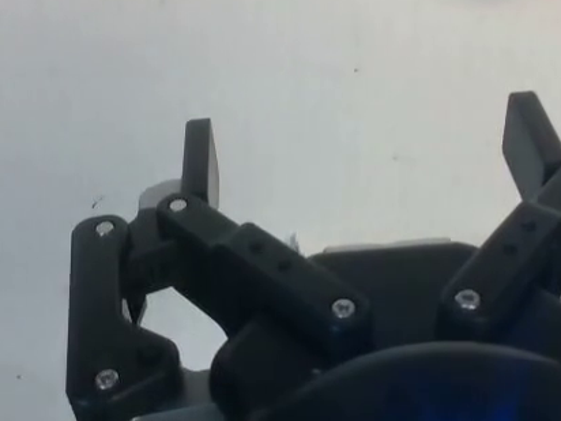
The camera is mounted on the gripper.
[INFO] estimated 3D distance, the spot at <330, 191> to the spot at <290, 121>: 7.3 centimetres
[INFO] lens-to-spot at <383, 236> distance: 67.7 centimetres
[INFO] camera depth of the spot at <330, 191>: 64.4 centimetres
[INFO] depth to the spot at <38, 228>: 63.7 centimetres
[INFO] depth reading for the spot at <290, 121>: 60.0 centimetres
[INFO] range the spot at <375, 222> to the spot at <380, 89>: 12.3 centimetres
